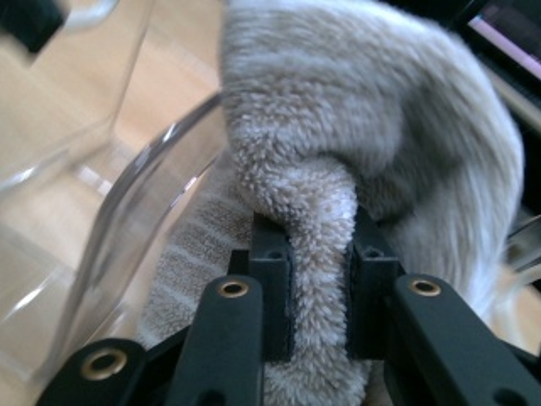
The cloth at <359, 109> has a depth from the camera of 0.080m.
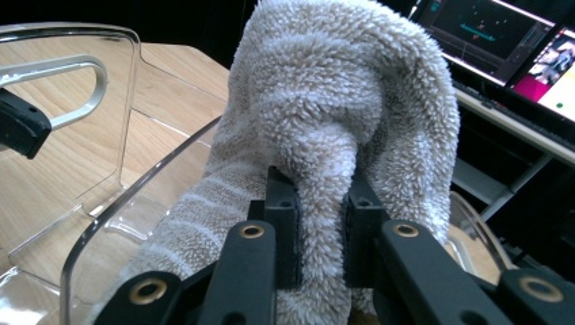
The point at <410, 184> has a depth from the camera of 0.081m.
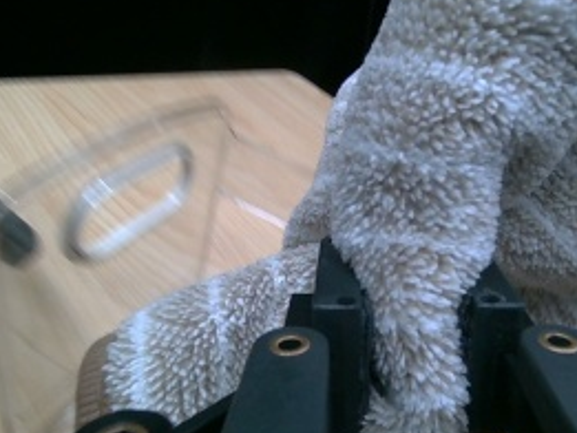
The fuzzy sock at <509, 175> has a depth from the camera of 0.084m.
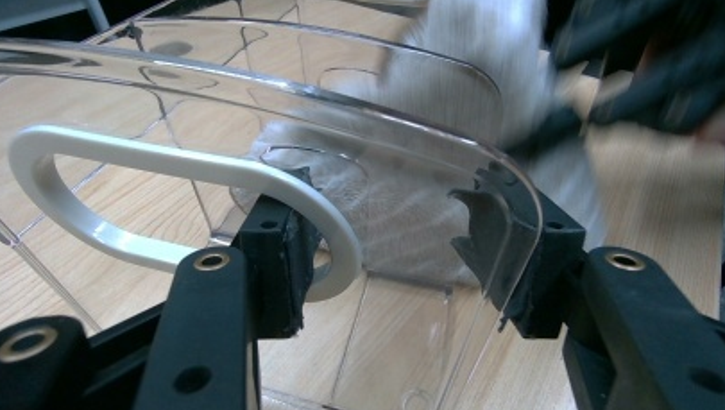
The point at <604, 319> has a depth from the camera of 0.063m.
